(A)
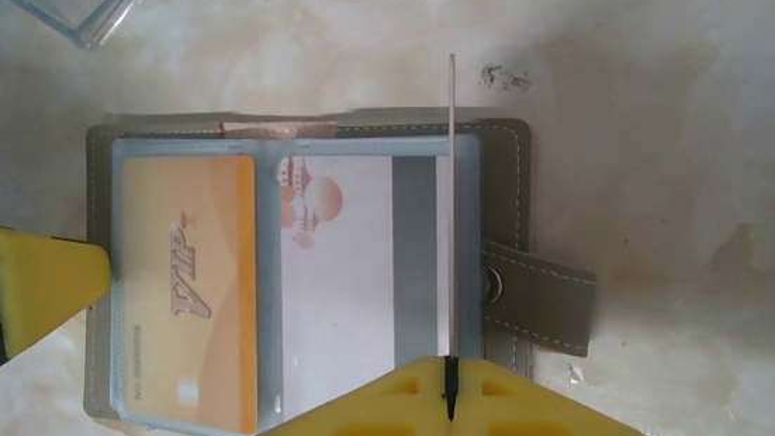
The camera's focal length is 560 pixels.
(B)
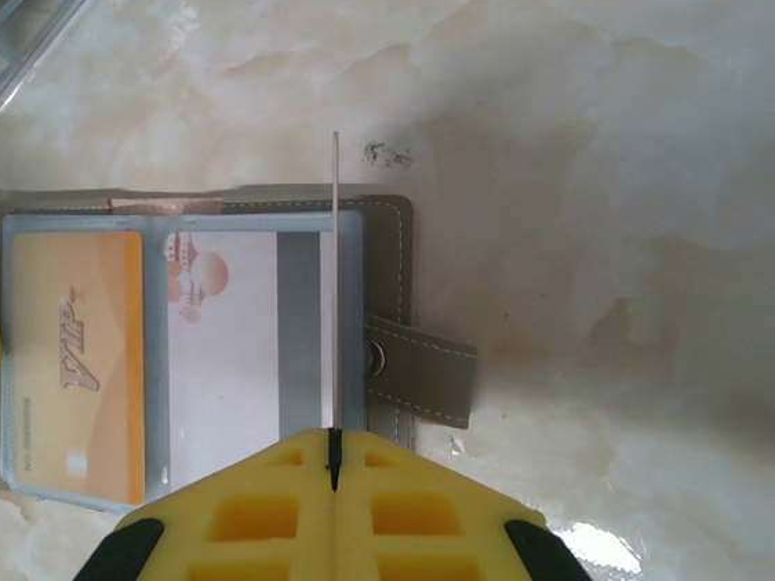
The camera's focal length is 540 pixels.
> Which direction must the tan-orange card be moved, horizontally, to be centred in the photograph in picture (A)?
right
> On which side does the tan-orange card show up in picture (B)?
left
